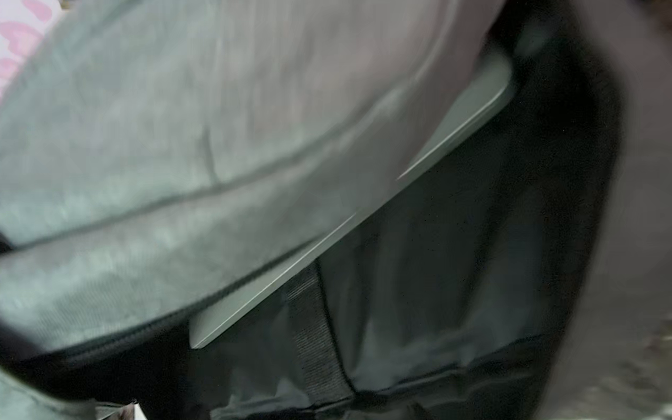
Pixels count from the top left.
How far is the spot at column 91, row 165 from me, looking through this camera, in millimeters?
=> around 91 mm
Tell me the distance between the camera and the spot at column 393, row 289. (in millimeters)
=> around 180 mm
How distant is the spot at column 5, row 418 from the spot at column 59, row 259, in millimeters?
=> around 55 mm
